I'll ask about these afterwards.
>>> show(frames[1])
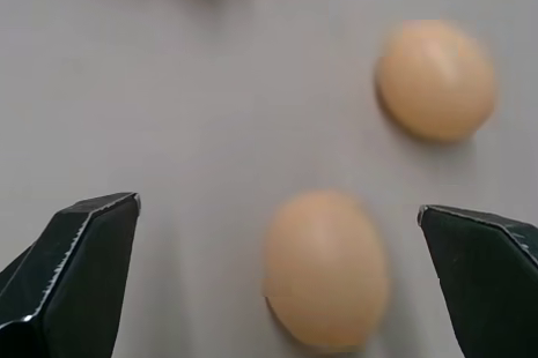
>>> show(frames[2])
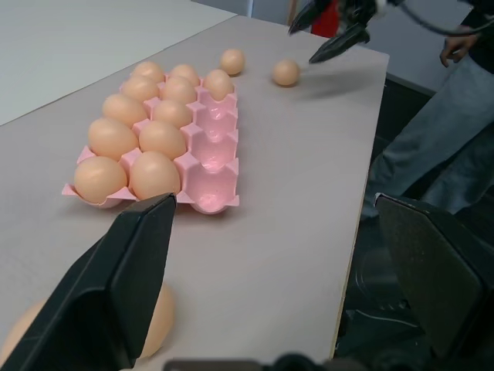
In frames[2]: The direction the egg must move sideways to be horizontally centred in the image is right.
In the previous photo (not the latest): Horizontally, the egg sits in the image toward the right.
